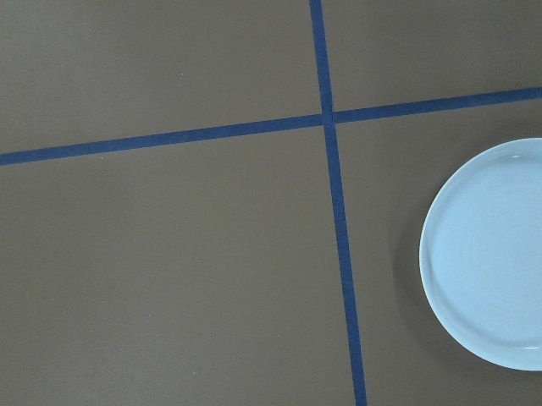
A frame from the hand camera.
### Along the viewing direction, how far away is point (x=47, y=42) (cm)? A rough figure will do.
36 centimetres

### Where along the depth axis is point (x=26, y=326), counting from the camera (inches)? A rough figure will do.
14 inches

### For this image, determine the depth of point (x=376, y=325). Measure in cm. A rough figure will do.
35 centimetres

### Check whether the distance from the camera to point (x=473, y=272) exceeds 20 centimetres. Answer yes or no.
Yes

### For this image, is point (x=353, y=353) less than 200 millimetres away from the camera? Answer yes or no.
No

